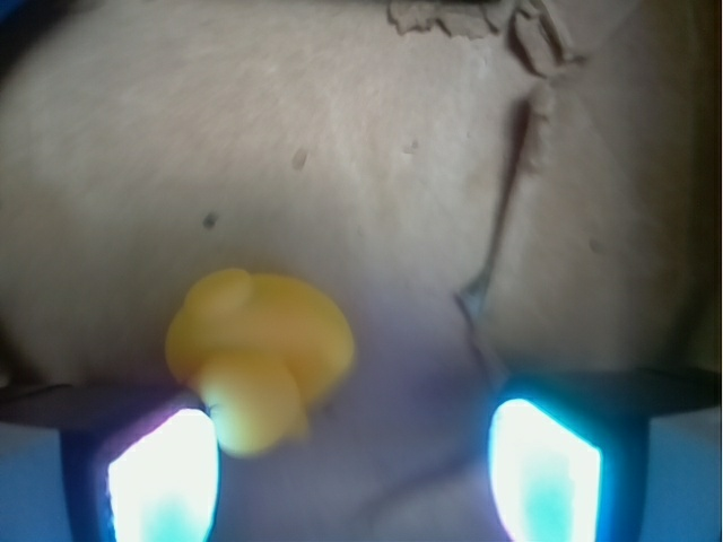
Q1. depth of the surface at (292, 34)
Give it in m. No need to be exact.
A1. 0.07 metres

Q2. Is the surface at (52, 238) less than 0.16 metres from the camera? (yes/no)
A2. yes

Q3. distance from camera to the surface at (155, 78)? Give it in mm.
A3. 63 millimetres

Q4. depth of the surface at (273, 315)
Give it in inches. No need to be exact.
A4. 3 inches

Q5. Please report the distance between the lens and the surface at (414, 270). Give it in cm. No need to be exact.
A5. 8 centimetres

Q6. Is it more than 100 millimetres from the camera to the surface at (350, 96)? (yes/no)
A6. no

